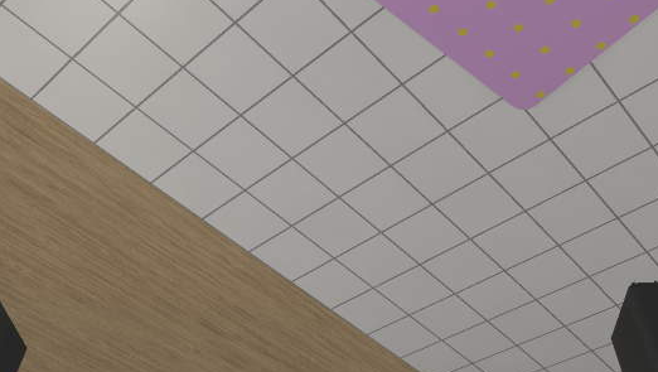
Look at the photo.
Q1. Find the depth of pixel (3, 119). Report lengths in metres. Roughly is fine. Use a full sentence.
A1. Seen from the camera, pixel (3, 119) lies at a depth of 1.51 m.

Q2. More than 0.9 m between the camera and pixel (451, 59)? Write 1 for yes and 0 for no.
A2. 0

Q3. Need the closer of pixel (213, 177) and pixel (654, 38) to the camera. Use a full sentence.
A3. Measured from the camera, the closer of pixel (213, 177) and pixel (654, 38) is pixel (654, 38).

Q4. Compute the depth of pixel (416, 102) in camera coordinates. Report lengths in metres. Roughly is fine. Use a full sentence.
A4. Pixel (416, 102) has a depth from the camera of 0.54 m.

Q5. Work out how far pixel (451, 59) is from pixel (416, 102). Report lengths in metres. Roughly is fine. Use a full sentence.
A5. Between pixel (451, 59) and pixel (416, 102), the distance is 0.05 m.

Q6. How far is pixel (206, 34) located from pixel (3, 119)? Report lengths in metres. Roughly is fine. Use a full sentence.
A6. The distance separating pixel (206, 34) and pixel (3, 119) is roughly 1.17 m.

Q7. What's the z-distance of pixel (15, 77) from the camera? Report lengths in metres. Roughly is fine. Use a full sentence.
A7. The camera depth at pixel (15, 77) is 0.55 m.

